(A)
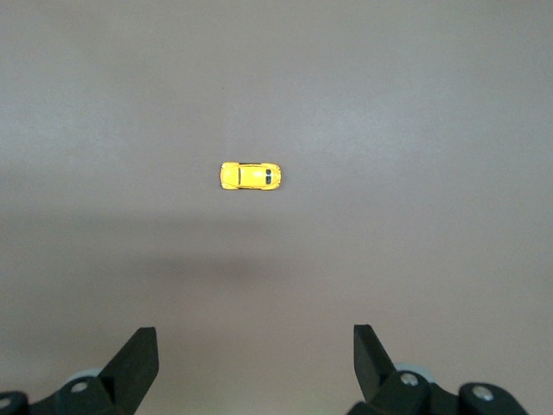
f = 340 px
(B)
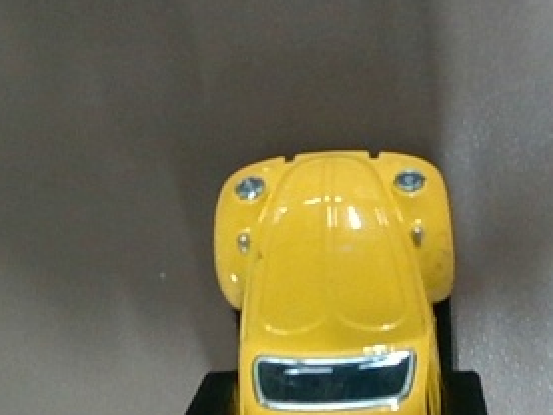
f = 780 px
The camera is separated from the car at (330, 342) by 13.5 cm.
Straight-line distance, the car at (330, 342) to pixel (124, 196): 5.6 cm.
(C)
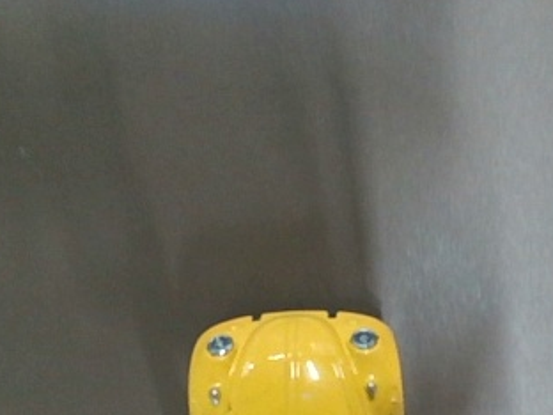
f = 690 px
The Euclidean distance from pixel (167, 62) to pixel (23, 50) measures 3.2 cm.
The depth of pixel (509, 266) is 15.0 cm.
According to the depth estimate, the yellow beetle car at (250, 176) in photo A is 55.8 cm from the camera.
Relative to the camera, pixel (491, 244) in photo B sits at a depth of 15.7 cm.
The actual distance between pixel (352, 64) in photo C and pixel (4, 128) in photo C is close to 7.7 cm.
